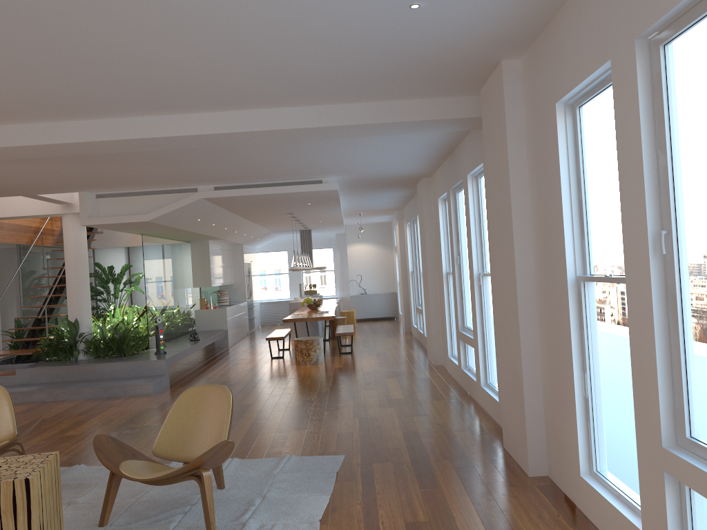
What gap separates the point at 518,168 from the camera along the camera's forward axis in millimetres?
4106

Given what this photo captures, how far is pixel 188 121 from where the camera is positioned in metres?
4.94

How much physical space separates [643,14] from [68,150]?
4.53 m

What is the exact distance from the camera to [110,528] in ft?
11.9

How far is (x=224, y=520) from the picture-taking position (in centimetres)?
367

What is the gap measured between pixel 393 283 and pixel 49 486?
14.4m

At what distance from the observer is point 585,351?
3.44 metres

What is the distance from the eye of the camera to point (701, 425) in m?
2.35

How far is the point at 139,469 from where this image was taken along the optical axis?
3598 mm

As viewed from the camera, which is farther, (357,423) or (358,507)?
(357,423)

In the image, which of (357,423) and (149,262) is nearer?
(357,423)

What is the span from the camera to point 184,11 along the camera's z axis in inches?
120

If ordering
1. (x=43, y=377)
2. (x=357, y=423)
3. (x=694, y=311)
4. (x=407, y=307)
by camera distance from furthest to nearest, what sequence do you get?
(x=407, y=307) > (x=43, y=377) > (x=357, y=423) > (x=694, y=311)

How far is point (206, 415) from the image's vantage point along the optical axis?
4067 millimetres

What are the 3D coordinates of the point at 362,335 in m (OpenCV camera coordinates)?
(0.19, 1.54, 13.48)

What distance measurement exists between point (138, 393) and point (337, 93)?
5198 millimetres

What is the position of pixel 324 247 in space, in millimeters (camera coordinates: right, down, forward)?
(-845, -520, 18067)

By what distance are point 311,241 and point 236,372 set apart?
6421 mm

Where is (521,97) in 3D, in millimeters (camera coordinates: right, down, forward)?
(1129, -1124, 4112)

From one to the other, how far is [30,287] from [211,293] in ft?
13.2

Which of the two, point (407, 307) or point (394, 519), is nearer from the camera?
point (394, 519)

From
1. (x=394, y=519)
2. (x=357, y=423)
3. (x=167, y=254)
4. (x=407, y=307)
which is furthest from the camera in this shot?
(x=407, y=307)

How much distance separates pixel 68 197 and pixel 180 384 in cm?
321
